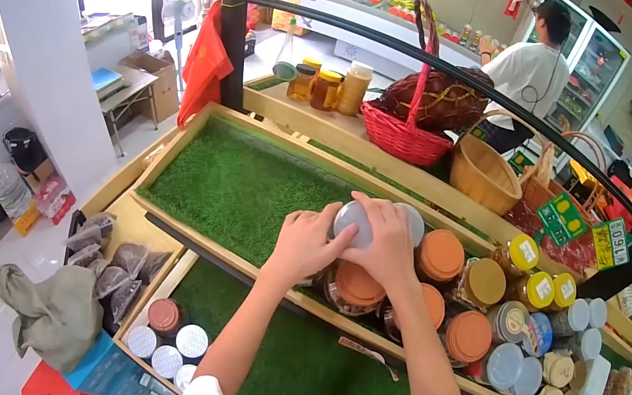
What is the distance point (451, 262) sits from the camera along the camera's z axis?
54.8 cm

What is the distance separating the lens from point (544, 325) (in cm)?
52.5

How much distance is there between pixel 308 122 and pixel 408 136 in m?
0.270

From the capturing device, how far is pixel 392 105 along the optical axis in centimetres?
78.0

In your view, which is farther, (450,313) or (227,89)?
(227,89)

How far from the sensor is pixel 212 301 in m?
0.916

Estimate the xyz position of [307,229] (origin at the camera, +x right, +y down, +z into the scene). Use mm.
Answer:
(-13, 49, 477)

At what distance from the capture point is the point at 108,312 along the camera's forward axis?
2.622ft

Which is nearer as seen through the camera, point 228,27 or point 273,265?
point 273,265

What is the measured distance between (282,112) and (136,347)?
78.3cm

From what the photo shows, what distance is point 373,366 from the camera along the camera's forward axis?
2.830 feet

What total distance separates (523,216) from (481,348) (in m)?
0.482

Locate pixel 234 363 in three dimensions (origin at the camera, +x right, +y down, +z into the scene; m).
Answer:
(-0.112, 0.231, 0.390)

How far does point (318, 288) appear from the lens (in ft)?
1.889

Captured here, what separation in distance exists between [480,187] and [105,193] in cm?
133.7

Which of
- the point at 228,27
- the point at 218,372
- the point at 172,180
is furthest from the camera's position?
the point at 172,180

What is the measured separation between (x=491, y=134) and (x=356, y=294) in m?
1.563

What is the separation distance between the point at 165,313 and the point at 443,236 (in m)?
0.736

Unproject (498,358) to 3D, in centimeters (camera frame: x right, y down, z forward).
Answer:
(35.0, 28.8, 46.1)

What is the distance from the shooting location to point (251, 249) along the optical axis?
2.127 ft

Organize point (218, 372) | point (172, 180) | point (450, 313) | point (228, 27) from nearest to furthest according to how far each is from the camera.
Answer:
point (218, 372) → point (450, 313) → point (228, 27) → point (172, 180)

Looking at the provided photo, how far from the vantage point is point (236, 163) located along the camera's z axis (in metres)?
0.744

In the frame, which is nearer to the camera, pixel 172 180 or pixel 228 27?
pixel 228 27
